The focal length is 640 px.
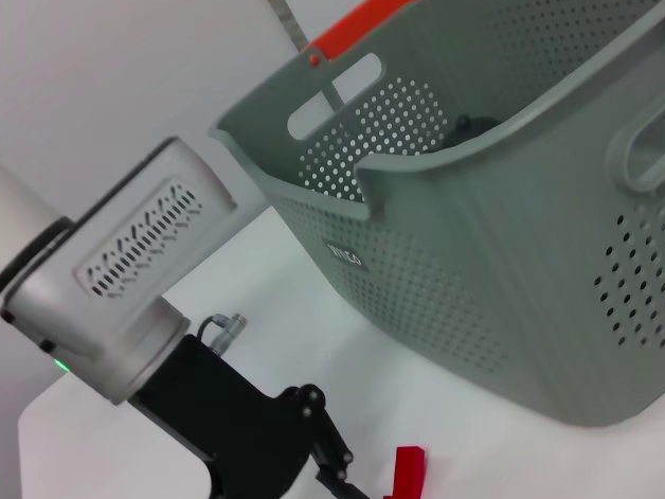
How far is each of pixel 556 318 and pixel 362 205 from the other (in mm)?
113

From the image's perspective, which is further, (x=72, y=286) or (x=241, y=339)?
(x=241, y=339)

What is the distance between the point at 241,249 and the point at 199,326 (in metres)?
0.149

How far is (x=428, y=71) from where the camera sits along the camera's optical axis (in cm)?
62.3

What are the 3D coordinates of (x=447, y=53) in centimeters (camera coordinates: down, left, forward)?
(-18.5, -10.8, 60.7)

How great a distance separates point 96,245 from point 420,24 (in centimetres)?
42.5

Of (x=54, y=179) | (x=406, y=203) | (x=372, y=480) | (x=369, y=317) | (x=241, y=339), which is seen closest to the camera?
(x=406, y=203)

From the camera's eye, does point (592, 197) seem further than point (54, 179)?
No

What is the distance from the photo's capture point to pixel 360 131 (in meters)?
0.608

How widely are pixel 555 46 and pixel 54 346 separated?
425mm

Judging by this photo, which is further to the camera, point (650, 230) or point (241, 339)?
point (241, 339)

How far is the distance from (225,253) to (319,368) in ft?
1.153

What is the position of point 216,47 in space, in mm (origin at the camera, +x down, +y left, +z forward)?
(-253, 145, 809)

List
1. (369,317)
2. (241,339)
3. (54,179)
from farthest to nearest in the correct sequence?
(54,179) → (241,339) → (369,317)

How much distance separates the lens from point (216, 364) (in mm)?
318

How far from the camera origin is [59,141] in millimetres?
763

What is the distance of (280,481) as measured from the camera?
318 millimetres

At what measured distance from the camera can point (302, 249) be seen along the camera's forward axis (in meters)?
0.715

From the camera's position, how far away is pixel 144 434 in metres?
0.601

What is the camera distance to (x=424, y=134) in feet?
2.070

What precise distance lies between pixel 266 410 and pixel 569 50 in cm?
36.6

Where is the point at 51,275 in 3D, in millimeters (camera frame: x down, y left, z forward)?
(11, 117, 270)

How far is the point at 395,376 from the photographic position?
467 mm
